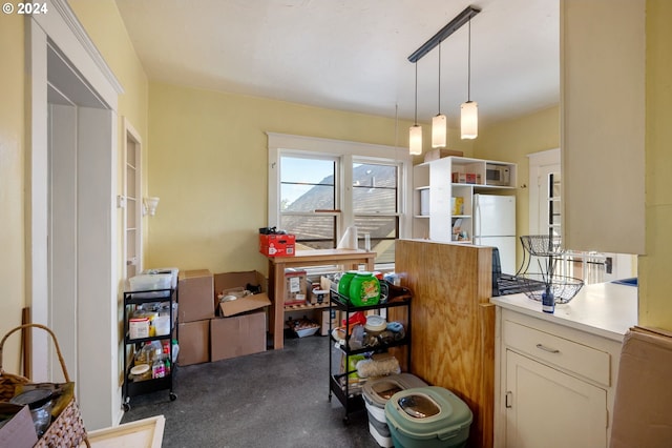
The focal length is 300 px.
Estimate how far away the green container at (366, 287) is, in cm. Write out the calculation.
Opposite edges: (365, 271), (365, 306)
Actual size ≈ 20.8 cm
Size in pixels = 306 - 271 = 35 px
Distance from the camera = focal length * actual size / size in pixels = 300 * 20.8 / 35 = 178.3 cm
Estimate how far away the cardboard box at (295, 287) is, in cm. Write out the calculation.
Opposite edges: (295, 269), (295, 304)
Actual size ≈ 36.8 cm
Size in pixels = 304 - 269 = 35 px
Distance from the camera = focal length * actual size / size in pixels = 300 * 36.8 / 35 = 315.4 cm
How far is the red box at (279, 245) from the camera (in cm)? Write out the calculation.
Opposite edges: (259, 245), (295, 244)
Actual size ≈ 35.3 cm
Size in pixels = sqrt((295 - 259)^2 + (245 - 244)^2) = 36 px
Distance from the camera = focal length * actual size / size in pixels = 300 * 35.3 / 36 = 294.2 cm
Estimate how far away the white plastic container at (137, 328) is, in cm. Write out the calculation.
Opposite edges: (139, 317), (139, 339)
Actual size ≈ 14.5 cm
Size in pixels = 339 - 317 = 22 px
Distance from the camera = focal length * actual size / size in pixels = 300 * 14.5 / 22 = 197.7 cm
